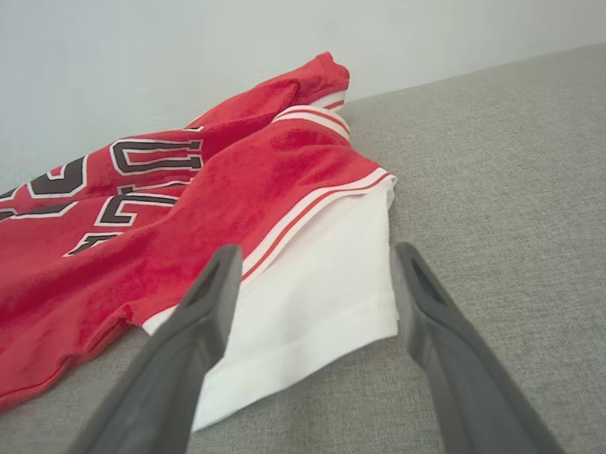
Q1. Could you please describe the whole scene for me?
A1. A crumpled piece of fabric lies on a grey, textured surface, with a plain pale background behind it. Two dark gripper fingers reach in from the bottom of the view, one on each side of part of the fabric.

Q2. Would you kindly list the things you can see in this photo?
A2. A garment, a grey surface, two gripper fingers and a pale background.

Q3. Estimate how far from the lens the point near (313,278) is. (Unit: centimetres)
A3. 17.8

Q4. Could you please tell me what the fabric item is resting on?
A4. The fabric item is resting on a grey, textured surface.

Q5. What depth would a depth sensor at the camera report for the surface at (56,158) (centimetres)?
A5. 66.7

Q6. how far behind the surface at (219,306), depth-wise, is the surface at (331,302) (centimetres)?
A6. 7.2

